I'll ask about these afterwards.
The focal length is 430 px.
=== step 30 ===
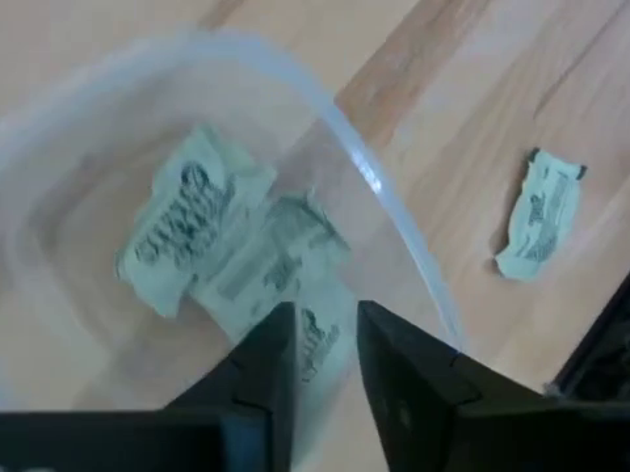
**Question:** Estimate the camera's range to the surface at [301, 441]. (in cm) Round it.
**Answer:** 16 centimetres

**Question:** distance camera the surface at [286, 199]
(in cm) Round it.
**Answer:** 14 centimetres

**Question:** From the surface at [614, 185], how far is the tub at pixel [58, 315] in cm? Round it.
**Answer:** 25 centimetres

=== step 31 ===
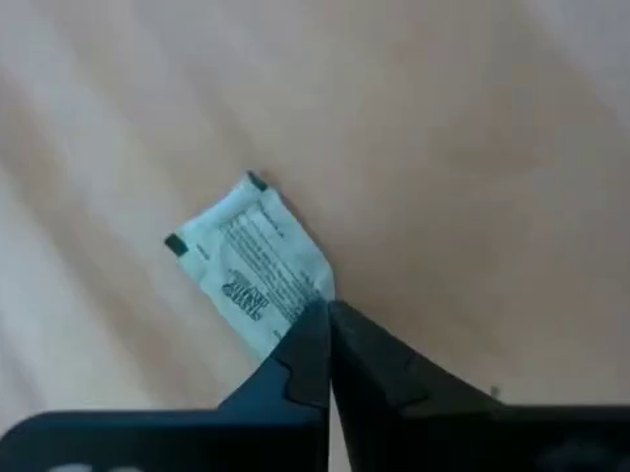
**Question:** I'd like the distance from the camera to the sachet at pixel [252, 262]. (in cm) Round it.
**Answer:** 11 centimetres

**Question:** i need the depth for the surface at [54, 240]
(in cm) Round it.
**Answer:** 13 centimetres

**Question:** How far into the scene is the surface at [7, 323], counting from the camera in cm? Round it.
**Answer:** 13 centimetres

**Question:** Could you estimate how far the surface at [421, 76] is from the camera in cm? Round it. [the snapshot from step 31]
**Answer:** 10 centimetres

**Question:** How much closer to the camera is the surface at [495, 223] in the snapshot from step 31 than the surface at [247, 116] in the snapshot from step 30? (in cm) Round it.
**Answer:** 4 centimetres

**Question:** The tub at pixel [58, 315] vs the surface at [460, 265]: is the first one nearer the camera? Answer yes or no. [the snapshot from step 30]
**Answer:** Yes

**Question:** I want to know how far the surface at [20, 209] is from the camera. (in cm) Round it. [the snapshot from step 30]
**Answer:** 11 centimetres

